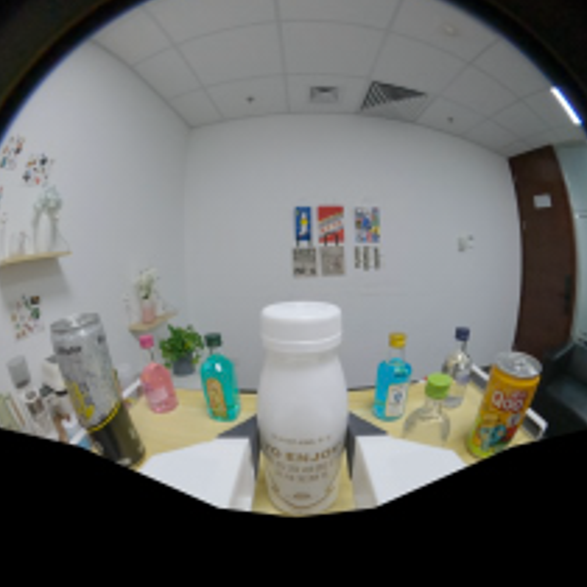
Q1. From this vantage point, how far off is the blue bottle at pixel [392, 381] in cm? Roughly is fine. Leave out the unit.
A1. 22

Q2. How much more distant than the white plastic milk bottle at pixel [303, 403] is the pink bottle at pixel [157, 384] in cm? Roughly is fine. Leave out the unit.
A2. 15

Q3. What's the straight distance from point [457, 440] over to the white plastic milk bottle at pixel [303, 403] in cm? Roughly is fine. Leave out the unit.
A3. 21

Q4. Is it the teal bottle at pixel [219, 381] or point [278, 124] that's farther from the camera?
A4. point [278, 124]

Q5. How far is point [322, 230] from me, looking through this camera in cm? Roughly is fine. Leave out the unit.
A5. 188

